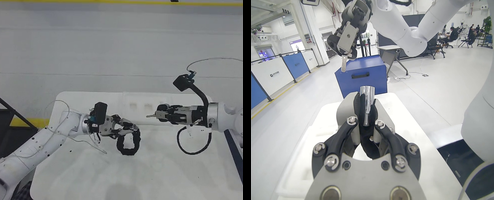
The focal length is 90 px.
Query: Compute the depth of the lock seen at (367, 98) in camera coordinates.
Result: It's 0.11 m away.
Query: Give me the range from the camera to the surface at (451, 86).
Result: The depth is 1.78 m.
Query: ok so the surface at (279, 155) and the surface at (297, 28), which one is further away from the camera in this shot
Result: I'd go with the surface at (297, 28).
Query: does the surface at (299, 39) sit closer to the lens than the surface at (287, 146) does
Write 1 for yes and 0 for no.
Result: 0
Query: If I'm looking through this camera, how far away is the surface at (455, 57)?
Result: The depth is 3.34 m.
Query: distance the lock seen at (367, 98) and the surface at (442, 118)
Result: 1.52 m or so.
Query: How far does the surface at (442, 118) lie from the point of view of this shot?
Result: Estimated at 1.21 m.
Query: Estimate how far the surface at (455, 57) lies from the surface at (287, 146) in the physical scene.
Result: About 5.59 m.
